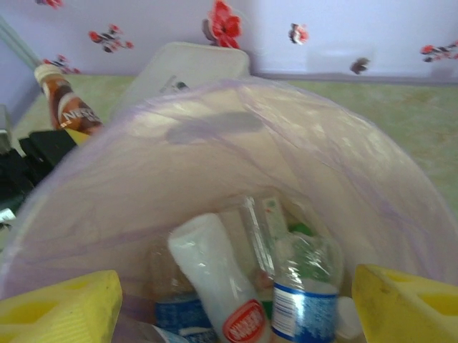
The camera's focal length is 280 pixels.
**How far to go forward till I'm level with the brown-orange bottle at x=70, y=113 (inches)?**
About 11.1 inches.

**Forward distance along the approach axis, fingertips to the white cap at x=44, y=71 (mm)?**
About 326 millimeters.

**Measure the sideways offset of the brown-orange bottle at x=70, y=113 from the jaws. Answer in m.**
0.206 meters to the left.

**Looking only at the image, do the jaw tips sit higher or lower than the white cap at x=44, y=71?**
Lower.

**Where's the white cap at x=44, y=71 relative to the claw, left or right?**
Left.

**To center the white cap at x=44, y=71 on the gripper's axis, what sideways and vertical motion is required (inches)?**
10.0 inches to the left, 1.6 inches up.

